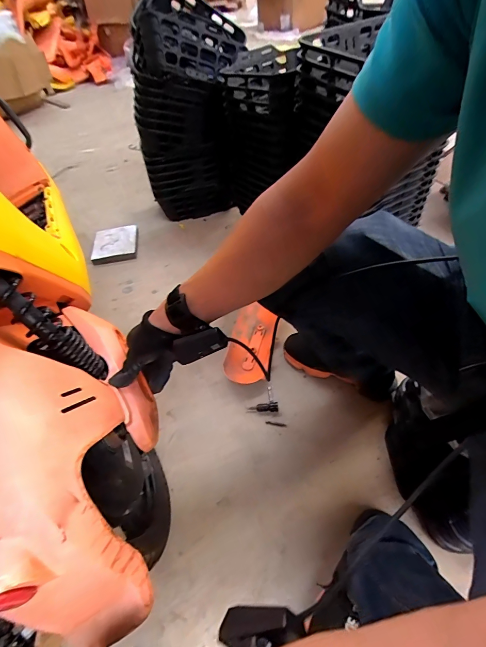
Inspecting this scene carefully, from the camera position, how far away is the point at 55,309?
581 mm

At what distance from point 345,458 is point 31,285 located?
0.648 m

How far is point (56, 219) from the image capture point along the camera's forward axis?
2.700 ft

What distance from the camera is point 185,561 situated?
53.9 centimetres

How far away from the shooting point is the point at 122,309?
1.034m

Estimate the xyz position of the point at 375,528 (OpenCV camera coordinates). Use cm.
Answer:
(19.2, 30.2, 44.3)

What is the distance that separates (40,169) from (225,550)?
4.010ft

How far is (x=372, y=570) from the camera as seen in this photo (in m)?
0.374

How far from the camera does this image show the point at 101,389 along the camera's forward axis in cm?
44.4

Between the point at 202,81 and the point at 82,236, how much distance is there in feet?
2.393

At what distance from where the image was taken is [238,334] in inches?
34.22

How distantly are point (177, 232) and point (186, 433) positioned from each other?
2.785 ft

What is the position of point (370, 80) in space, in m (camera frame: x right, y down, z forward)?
(0.093, -0.177, 0.260)

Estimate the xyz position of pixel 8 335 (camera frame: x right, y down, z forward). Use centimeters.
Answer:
(-32.0, 2.0, 43.7)

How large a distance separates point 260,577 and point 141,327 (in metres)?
0.471

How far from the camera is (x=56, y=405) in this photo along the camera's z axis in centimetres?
36.0

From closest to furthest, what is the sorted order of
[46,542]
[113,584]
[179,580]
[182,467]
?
[46,542] < [113,584] < [179,580] < [182,467]

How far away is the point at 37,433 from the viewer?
0.325m

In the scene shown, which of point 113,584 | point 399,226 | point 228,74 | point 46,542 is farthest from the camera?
point 228,74

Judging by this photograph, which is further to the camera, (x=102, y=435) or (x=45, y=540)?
(x=102, y=435)

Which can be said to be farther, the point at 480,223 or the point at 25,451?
the point at 25,451

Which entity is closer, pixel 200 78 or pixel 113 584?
pixel 113 584

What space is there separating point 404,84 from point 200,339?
0.313 meters
